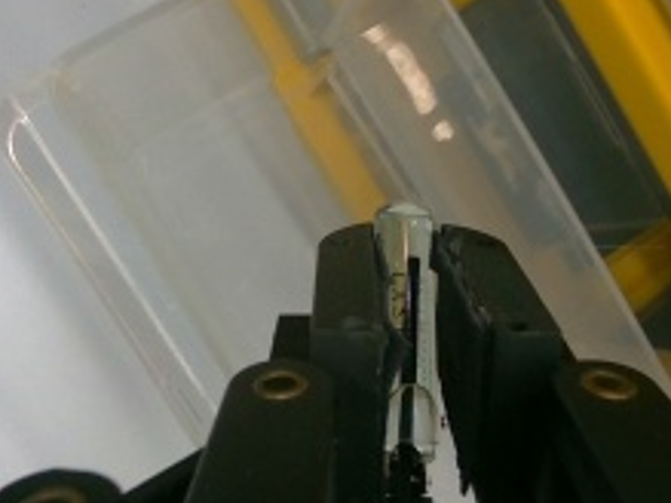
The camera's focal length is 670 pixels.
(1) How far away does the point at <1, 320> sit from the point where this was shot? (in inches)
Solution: That's 11 in.
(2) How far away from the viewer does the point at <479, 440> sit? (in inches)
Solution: It's about 3 in away.
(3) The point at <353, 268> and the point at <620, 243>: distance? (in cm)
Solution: approx 18 cm
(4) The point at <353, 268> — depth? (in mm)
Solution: It's about 87 mm away.
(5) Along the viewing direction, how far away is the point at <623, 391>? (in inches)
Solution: Around 3 in.
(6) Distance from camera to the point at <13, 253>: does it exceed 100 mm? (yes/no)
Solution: yes
